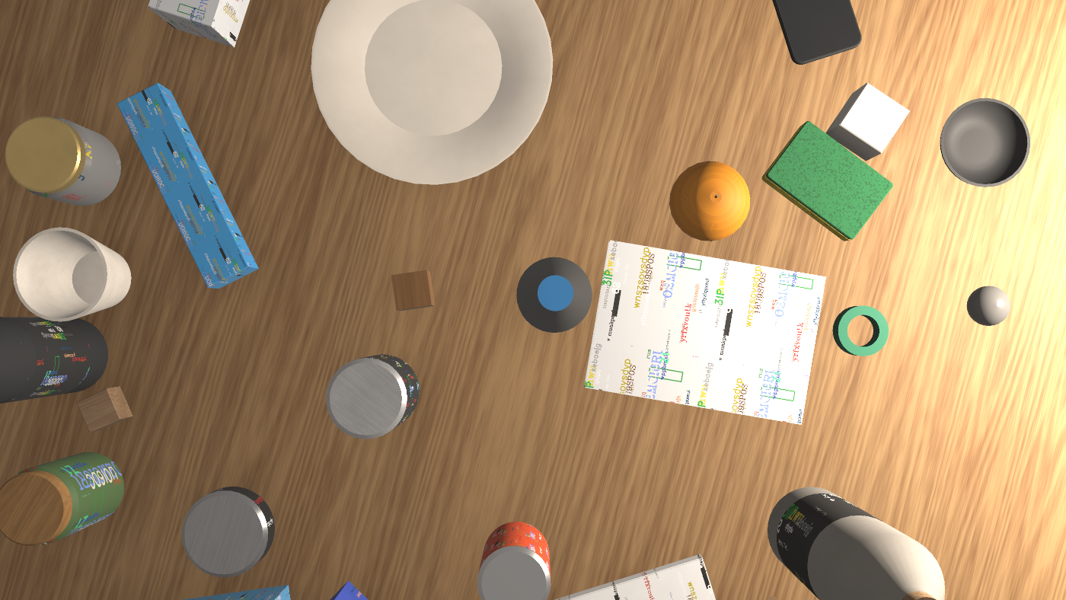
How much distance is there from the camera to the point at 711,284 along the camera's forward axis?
1032 millimetres

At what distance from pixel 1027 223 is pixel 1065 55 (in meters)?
0.176

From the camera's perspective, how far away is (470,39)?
1057mm

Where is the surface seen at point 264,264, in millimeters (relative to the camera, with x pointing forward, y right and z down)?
(1056, -273, -36)

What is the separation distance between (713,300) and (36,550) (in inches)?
28.70

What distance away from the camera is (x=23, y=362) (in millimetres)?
882

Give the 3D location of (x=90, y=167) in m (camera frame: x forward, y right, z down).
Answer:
(0.984, -0.420, -0.125)

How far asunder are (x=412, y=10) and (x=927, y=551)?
27.54 inches

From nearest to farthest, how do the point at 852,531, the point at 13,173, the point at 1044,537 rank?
the point at 852,531 < the point at 13,173 < the point at 1044,537

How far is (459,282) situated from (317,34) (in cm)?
28.6

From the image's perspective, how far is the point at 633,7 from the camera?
106.1 centimetres

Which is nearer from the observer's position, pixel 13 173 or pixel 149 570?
pixel 13 173

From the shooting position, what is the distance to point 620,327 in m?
1.032

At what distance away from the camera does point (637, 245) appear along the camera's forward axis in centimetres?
103.3

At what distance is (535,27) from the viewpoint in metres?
1.045

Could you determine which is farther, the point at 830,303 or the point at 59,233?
the point at 830,303

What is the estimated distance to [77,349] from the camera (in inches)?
38.80
